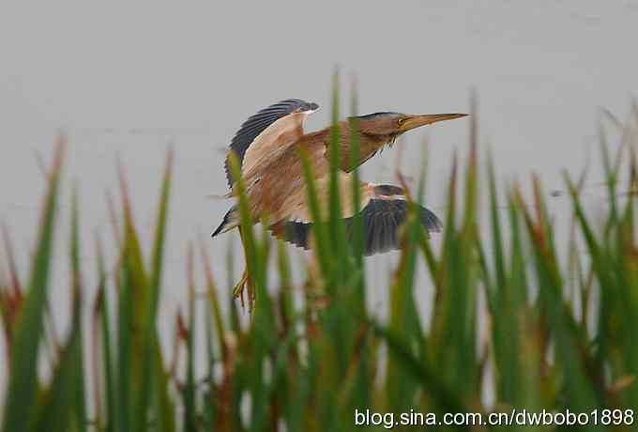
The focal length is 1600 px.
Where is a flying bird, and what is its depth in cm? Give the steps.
Position in the image: (287, 183)
Opposite edges: (225, 168), (435, 215)
Size in the image = √((435 - 225)² + (215 - 168)²) = 215 px
Actual size ≈ 21.0 cm
Distance = focal length × actual size / size in the image = 1600 × 21.0 / 215 = 156.3 cm
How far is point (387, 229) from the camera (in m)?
1.516
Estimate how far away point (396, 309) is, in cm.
93.2
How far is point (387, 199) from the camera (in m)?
1.553
